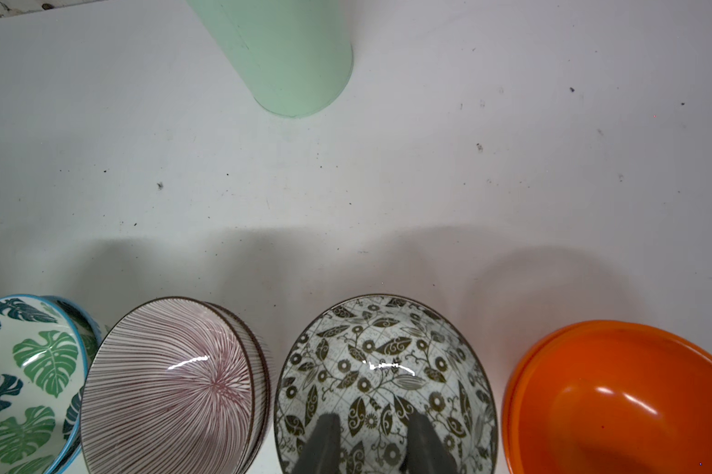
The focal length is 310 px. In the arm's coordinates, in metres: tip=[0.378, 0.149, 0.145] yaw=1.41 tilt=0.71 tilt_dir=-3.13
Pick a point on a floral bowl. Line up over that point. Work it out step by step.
Floral bowl: pixel (381, 361)
Going straight down, the gripper lands at: (394, 379)
Gap right in the image ≈ -0.009 m
Gap up in the image ≈ 0.011 m
Image right, in the arm's axes = (cos(yaw), sin(yaw)) = (cos(1.41), sin(1.41)) = (0.160, 0.987)
Image up, in the arm's axes = (-sin(yaw), cos(yaw)) = (-0.987, 0.160)
Move = gap right × image right + gap up × image up = -0.009 × (0.160, 0.987) + 0.011 × (-0.987, 0.160) = (-0.012, -0.007) m
Goal = tip + move = (0.378, 0.149) + (-0.012, -0.007) = (0.366, 0.142) m
Distance to move = √((-0.012)² + (-0.007)²) = 0.014 m
Lined up before moving (within 0.02 m)? 0.014 < 0.02, so yes
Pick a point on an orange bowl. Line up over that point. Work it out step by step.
Orange bowl: pixel (644, 443)
Going straight down, the gripper lands at: (394, 379)
Gap right in the image ≈ 0.143 m
Gap up in the image ≈ -0.028 m
Image right, in the arm's axes = (cos(yaw), sin(yaw)) = (cos(1.41), sin(1.41)) = (0.160, 0.987)
Image up, in the arm's axes = (-sin(yaw), cos(yaw)) = (-0.987, 0.160)
Move = gap right × image right + gap up × image up = 0.143 × (0.160, 0.987) + (-0.028) × (-0.987, 0.160) = (0.051, 0.137) m
Goal = tip + move = (0.378, 0.149) + (0.051, 0.137) = (0.429, 0.286) m
Distance to move = √(0.051² + 0.137²) = 0.146 m
Lined up before moving (within 0.02 m)? 0.146 ≥ 0.02, so no
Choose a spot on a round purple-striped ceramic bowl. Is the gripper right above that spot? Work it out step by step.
Round purple-striped ceramic bowl: pixel (176, 395)
Going straight down, the gripper lands at: (394, 379)
Gap right in the image ≈ -0.151 m
Gap up in the image ≈ -0.012 m
Image right, in the arm's axes = (cos(yaw), sin(yaw)) = (cos(1.41), sin(1.41)) = (0.160, 0.987)
Image up, in the arm's axes = (-sin(yaw), cos(yaw)) = (-0.987, 0.160)
Move = gap right × image right + gap up × image up = -0.151 × (0.160, 0.987) + (-0.012) × (-0.987, 0.160) = (-0.012, -0.151) m
Goal = tip + move = (0.378, 0.149) + (-0.012, -0.151) = (0.366, -0.002) m
Distance to move = √((-0.012)² + (-0.151)²) = 0.151 m
Lined up (within 0.02 m)? 0.151 ≥ 0.02, so no
